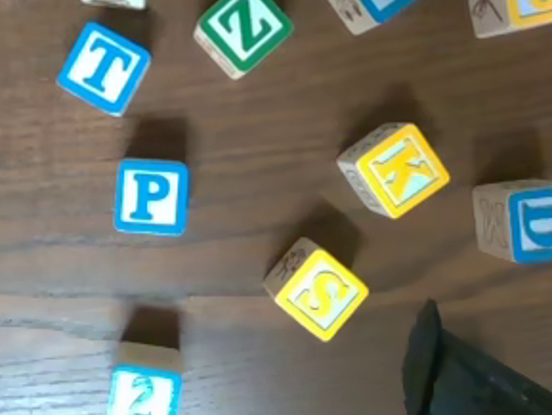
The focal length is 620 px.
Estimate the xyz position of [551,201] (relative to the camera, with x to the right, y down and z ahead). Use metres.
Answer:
(0.113, -0.003, 0.289)

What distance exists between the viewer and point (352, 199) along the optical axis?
0.304 meters

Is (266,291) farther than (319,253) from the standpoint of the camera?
Yes

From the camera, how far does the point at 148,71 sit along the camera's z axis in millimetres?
278

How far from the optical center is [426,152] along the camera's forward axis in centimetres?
27.6

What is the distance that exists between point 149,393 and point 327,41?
17.7 centimetres

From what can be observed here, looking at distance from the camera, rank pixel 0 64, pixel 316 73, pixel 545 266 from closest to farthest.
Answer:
pixel 0 64, pixel 316 73, pixel 545 266

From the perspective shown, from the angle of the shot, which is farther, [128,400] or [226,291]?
[226,291]

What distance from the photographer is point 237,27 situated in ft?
0.836

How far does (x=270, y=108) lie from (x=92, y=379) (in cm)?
15.4

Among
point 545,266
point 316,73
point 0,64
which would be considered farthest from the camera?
point 545,266

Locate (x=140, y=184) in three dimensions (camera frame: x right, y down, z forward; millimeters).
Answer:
(-57, -9, 254)

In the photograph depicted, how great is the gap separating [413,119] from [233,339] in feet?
0.437

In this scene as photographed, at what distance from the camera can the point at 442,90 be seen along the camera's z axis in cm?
30.6

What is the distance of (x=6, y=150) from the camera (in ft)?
0.884

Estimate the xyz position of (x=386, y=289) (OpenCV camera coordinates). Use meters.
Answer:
(0.050, 0.038, 0.313)

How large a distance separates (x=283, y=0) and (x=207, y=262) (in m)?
0.127

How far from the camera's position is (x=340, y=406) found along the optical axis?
316mm

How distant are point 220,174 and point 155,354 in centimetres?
8.7

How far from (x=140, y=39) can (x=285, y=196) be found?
99mm

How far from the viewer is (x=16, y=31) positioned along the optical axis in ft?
0.866

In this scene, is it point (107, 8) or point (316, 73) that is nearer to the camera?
point (107, 8)

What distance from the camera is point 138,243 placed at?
0.287 m
